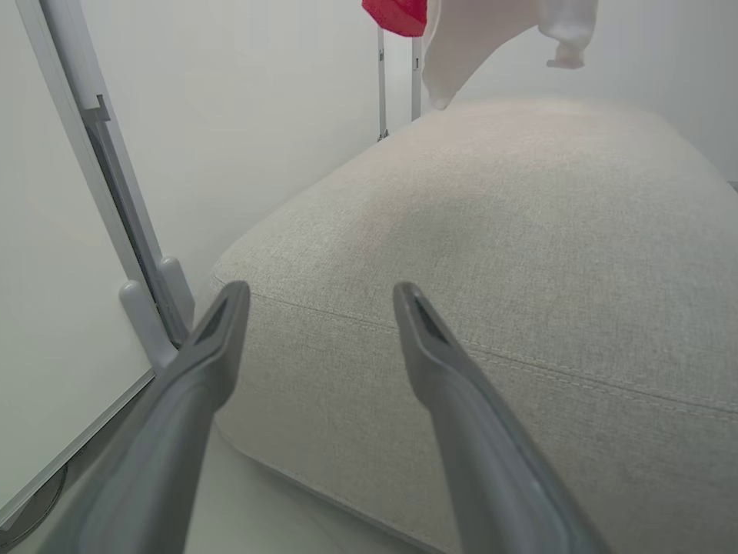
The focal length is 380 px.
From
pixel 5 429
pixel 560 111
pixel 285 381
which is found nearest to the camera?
pixel 285 381

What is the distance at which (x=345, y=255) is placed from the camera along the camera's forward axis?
35.9 centimetres

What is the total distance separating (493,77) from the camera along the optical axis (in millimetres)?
1241

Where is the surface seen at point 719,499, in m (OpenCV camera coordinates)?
(0.201, 0.128, 0.224)

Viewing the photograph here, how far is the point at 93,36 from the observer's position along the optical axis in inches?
17.61

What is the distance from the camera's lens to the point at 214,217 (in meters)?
0.730

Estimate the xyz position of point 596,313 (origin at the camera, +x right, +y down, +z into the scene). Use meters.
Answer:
(0.155, 0.025, 0.272)

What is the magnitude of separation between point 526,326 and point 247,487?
0.472m

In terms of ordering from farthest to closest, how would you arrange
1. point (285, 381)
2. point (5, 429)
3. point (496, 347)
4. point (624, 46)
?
point (624, 46)
point (5, 429)
point (285, 381)
point (496, 347)

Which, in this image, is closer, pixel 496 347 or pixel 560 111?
pixel 496 347

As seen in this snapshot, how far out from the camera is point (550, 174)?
1.453 ft

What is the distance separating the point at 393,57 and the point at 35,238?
4.394 ft

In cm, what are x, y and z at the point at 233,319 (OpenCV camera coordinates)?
(-3.2, 1.0, 8.6)

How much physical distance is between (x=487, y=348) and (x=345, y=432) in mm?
150

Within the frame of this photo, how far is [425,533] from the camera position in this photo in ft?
1.186

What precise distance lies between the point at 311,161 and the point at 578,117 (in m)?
0.646

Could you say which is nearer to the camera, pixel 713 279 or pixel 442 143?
pixel 713 279

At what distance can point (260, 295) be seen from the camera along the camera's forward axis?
354 millimetres

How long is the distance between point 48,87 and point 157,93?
0.553ft

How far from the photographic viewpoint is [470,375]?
0.248ft

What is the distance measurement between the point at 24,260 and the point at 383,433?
0.475m

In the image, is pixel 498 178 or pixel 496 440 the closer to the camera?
pixel 496 440

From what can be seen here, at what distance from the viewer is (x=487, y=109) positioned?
836 millimetres
